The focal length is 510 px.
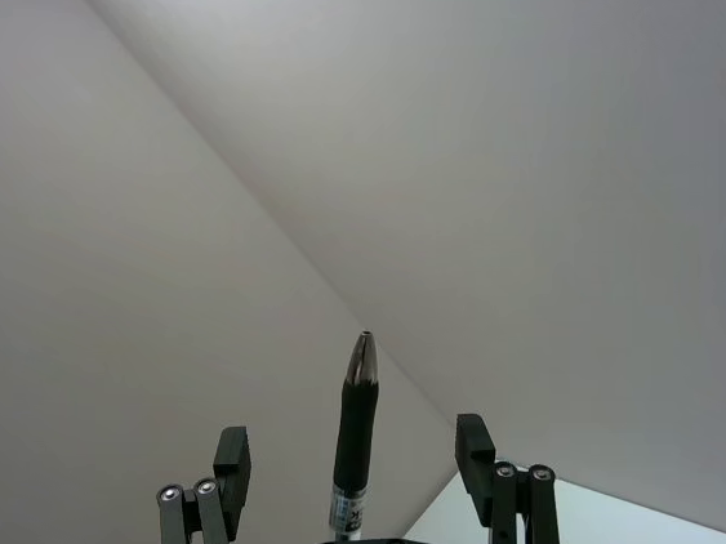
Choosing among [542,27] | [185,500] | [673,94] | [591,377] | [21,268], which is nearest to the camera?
[185,500]

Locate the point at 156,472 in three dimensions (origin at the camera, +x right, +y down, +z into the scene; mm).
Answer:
(-312, 304, 744)

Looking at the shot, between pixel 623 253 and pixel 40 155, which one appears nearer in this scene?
pixel 623 253

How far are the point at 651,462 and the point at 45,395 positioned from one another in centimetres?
77.4

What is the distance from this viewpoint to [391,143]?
483mm

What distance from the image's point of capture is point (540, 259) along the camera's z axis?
1.437 feet

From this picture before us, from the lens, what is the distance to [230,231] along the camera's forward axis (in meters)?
0.85

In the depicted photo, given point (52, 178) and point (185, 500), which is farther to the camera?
point (52, 178)

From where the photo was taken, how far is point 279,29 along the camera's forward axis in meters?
0.48

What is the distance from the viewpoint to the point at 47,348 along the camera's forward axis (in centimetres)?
71.1

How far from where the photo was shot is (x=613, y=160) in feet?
1.05

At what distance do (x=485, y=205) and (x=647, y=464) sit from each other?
33.8 centimetres

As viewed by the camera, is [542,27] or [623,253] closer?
[542,27]

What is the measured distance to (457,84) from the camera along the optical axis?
371 mm

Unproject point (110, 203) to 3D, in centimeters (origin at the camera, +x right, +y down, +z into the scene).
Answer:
(-39.7, -10.9, 78.1)

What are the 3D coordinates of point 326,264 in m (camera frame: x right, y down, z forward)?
(-0.061, -0.012, 0.851)

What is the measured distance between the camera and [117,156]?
0.80 m

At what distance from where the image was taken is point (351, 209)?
2.102ft

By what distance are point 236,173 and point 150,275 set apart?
226 mm

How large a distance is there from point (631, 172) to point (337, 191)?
376 millimetres

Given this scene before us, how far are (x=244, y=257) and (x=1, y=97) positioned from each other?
430mm

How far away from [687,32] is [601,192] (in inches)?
4.54

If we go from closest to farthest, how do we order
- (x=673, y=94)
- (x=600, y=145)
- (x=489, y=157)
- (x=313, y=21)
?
(x=673, y=94) → (x=600, y=145) → (x=489, y=157) → (x=313, y=21)
